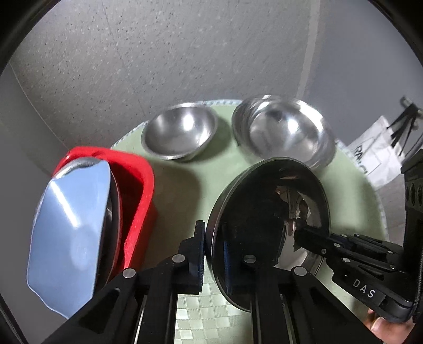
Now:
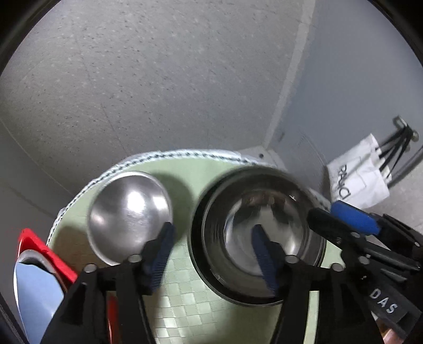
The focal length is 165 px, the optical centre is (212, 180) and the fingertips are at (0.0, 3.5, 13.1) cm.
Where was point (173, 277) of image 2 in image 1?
[210, 175]
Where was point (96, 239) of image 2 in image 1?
[151, 146]
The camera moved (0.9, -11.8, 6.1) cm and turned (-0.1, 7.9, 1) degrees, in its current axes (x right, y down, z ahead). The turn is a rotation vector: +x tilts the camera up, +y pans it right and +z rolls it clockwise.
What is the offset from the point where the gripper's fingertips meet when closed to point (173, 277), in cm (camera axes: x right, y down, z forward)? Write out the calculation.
Same point in image 1: (210, 175)
Lens distortion: too large to triangulate
Estimated depth ≈ 17.7 cm
Right of the camera ≈ -5.0 cm
Down from the camera ≈ 12.1 cm
Offset = (right, down, depth) − fingertips = (-5.0, 12.1, 17.7) − (0.0, 3.5, 13.1) = (-5.0, 8.6, 4.6) cm
Between the fingers? no
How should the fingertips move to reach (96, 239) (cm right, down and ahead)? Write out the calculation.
Same point in image 1: (151, 146)
Lens distortion: too large to triangulate
Estimated depth ≈ 15.9 cm
Right of the camera ≈ -14.6 cm
Down from the camera ≈ 7.3 cm
Offset = (right, down, depth) − fingertips = (-14.6, 7.3, 15.9) − (0.0, 3.5, 13.1) = (-14.6, 3.8, 2.8) cm
Between the fingers? no
